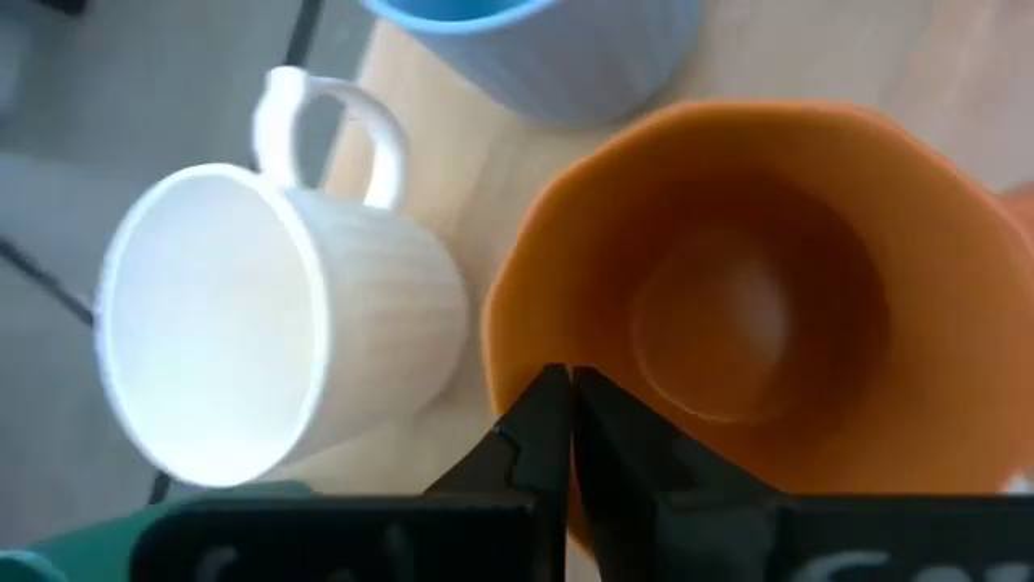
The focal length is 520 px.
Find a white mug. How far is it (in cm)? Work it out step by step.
Position in the image: (281, 332)
Opposite edges: (212, 164), (331, 444)
Span in pixels = sqrt((331 - 212)^2 + (444 - 164)^2) = 304 px
Real span: about 8.0 cm
Distance = focal length * real span / span in pixels = 520 * 8.0 / 304 = 13.7 cm
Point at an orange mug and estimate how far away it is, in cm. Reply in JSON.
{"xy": [766, 261], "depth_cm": 14.8}
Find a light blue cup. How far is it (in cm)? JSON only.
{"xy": [569, 59], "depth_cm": 13.2}
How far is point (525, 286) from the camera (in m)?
0.108
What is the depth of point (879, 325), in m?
0.119
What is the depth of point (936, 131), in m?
0.156
